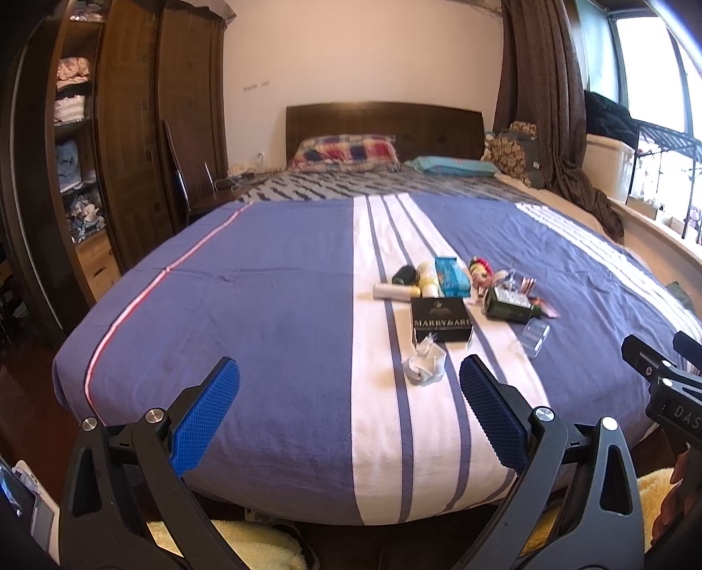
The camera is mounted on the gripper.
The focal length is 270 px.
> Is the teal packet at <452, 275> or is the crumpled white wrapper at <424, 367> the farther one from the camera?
The teal packet, I'd say.
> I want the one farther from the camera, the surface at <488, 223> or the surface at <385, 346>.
The surface at <488, 223> is further away.
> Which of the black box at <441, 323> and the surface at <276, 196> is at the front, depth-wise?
I'd say the black box at <441, 323>.
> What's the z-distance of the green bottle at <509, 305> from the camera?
It's about 302 mm away.
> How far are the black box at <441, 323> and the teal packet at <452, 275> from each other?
Looks like 122 mm.
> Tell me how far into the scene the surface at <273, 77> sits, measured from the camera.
Around 1568 mm.
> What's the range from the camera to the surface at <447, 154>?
1750 mm from the camera.
